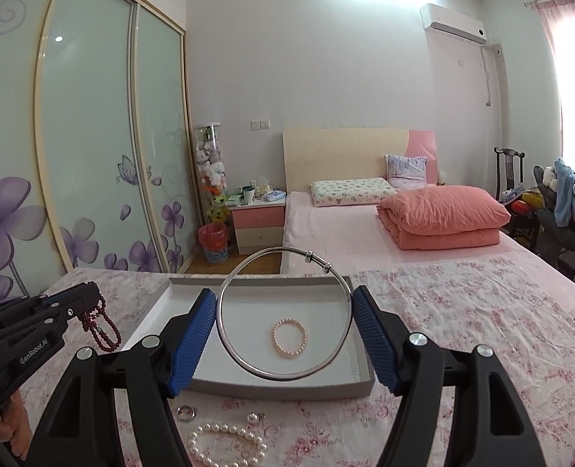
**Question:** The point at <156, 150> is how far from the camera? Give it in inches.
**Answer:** 62.4

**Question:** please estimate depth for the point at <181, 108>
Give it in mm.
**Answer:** 1934

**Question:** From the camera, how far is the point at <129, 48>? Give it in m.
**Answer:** 1.048

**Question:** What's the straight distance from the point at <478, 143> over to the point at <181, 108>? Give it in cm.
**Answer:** 312.3

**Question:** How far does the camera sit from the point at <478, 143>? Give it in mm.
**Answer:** 2017

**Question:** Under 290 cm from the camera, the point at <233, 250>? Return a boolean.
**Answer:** True

